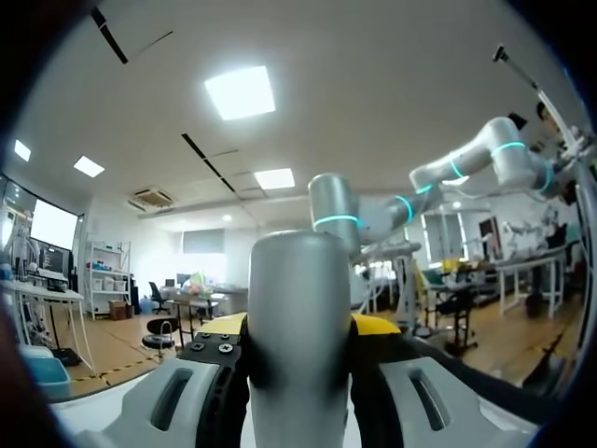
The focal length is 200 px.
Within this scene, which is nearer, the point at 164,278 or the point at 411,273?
the point at 411,273

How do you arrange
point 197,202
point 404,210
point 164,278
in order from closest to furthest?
point 404,210
point 197,202
point 164,278

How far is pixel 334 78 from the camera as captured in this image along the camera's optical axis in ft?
4.730

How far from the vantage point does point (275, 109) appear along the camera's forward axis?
174.5cm

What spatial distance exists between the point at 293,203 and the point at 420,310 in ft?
10.384

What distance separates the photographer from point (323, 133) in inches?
89.26

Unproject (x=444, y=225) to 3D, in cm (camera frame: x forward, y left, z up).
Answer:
(389.0, -340.2, 13.7)

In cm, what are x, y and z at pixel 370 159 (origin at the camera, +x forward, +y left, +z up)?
(282.4, -105.5, 112.5)

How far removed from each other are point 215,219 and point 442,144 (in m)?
5.061

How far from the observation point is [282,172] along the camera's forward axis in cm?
307.8

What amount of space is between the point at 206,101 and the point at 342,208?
1.989 metres

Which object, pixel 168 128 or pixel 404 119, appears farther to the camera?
pixel 404 119

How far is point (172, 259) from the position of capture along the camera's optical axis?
5.055 m

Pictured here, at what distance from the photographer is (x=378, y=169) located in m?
3.121

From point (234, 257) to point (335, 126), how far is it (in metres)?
4.167

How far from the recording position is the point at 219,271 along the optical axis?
4.948m

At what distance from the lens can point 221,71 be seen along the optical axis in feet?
3.959
